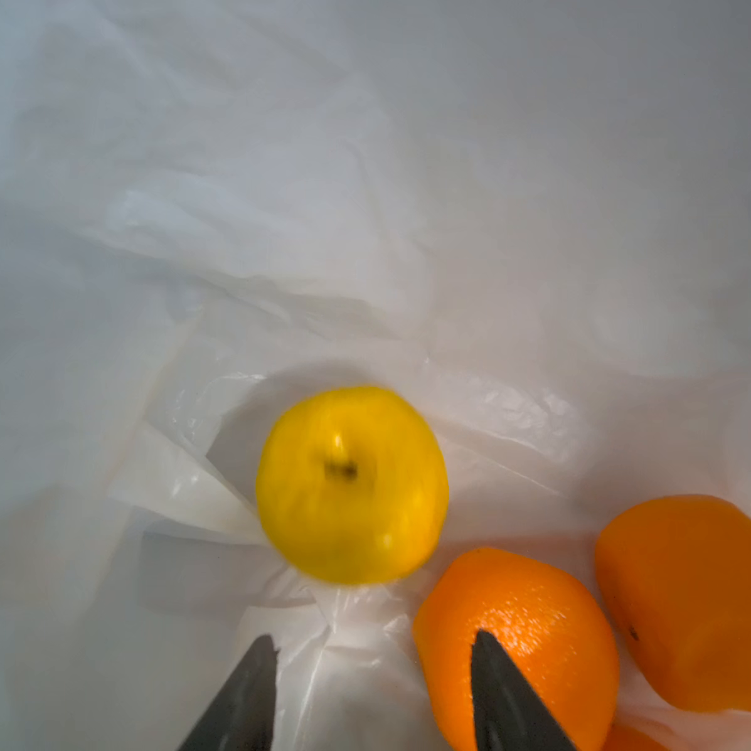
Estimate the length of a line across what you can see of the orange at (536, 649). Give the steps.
Real size: about 7.1 cm
Opposite edges: (417, 649), (615, 649)
Apparent size = 615 - 417 = 198 px
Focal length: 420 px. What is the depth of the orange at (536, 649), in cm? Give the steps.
Distance = focal length * real size / apparent size = 420 * 7.1 / 198 = 15.1 cm
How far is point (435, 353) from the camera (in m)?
0.23
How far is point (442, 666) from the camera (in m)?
0.15
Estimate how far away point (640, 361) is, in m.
0.23
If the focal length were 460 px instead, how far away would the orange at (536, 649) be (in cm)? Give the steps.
Distance = focal length * real size / apparent size = 460 * 7.1 / 198 = 16.5 cm
